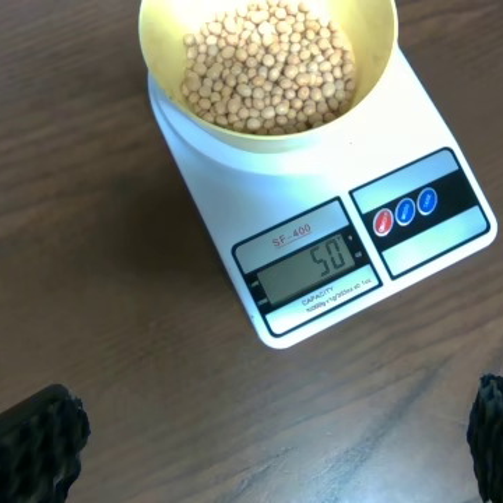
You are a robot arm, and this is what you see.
vertical aim offset for the beans, gripper frame = 2.2 inches up
lateral correction for the scale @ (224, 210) = left
L/R offset from the jaws to the beans = 0.3 inches to the left
